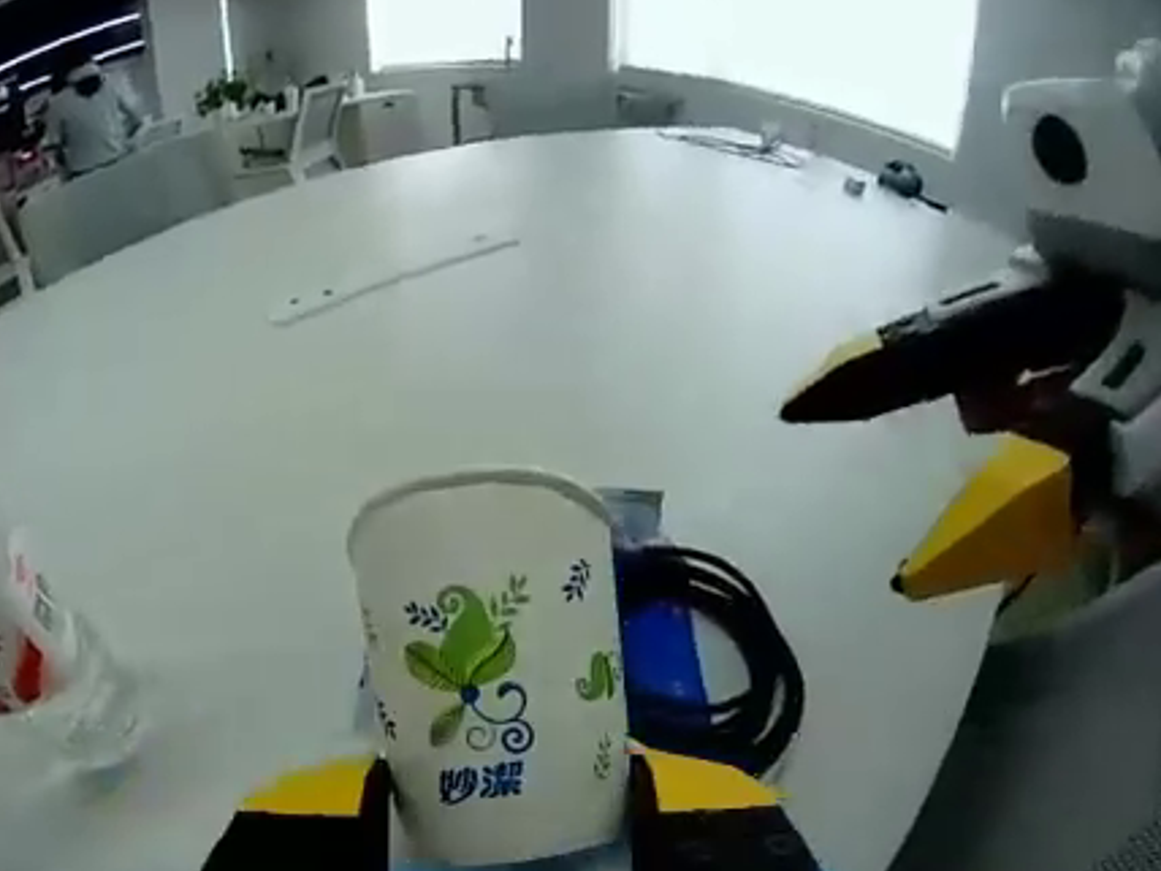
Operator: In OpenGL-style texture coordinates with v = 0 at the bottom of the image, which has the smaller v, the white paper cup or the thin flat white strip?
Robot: the white paper cup
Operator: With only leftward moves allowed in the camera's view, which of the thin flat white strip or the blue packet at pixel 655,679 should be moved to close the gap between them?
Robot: the blue packet
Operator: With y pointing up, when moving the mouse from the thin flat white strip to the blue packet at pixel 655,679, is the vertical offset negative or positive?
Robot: negative
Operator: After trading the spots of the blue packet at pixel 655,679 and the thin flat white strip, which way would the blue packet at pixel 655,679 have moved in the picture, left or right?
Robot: left
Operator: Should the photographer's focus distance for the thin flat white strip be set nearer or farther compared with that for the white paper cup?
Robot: farther
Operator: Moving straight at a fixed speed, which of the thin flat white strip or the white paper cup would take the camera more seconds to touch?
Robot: the thin flat white strip
